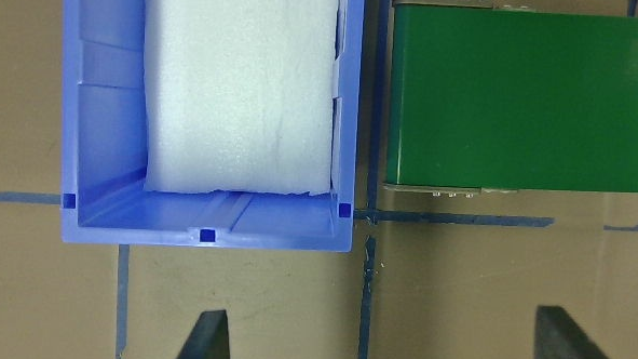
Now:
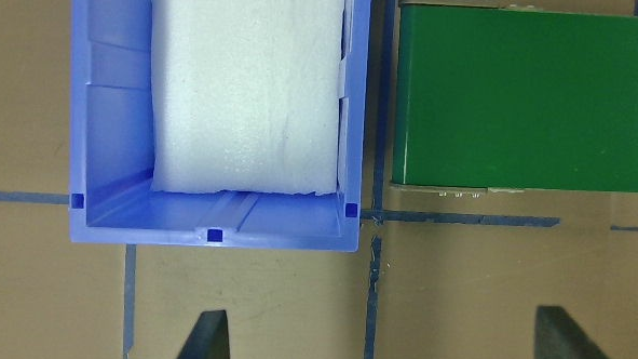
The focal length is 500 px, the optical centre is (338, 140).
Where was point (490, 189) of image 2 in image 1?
[483, 189]
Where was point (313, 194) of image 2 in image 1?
[307, 194]
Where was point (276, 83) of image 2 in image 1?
[270, 83]
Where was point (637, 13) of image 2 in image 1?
[630, 14]
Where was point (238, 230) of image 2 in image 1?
[230, 231]
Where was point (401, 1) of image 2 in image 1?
[394, 1]
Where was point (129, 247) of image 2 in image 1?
[121, 247]
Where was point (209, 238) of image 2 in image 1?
[202, 238]
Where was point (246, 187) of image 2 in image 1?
[240, 187]
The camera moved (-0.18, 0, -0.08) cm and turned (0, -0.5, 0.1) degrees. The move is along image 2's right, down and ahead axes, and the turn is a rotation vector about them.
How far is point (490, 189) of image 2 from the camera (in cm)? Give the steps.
Match in image 1: (483, 189)
Lens distortion: small
Without the rotation = (483, 189) rotated by (0, 0.5, -0.1) degrees = (488, 189)
Shift in x = 488 - 490 = -2 px, too small to triangulate
Depth ≈ 42.7 cm
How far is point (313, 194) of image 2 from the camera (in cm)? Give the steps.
Match in image 1: (307, 194)
Lens distortion: small
Without the rotation = (307, 194) rotated by (0, 0.5, -0.1) degrees = (311, 194)
Shift in x = 311 - 313 = -2 px, too small to triangulate
Depth ≈ 46.8 cm
